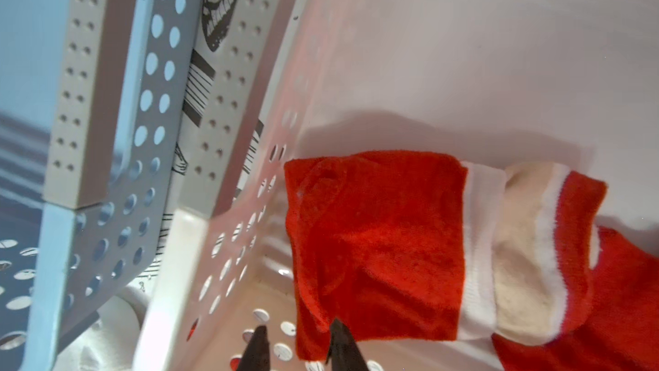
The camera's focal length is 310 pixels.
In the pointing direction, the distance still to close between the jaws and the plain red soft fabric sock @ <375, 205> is 1.9 inches.
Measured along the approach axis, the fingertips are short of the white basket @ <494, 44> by 3.7 inches.
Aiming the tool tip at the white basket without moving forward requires 3.6 inches to the right and 2.8 inches up.
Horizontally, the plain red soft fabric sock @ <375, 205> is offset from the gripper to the right.
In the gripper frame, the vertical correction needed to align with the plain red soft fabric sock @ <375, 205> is 0.6 inches up.
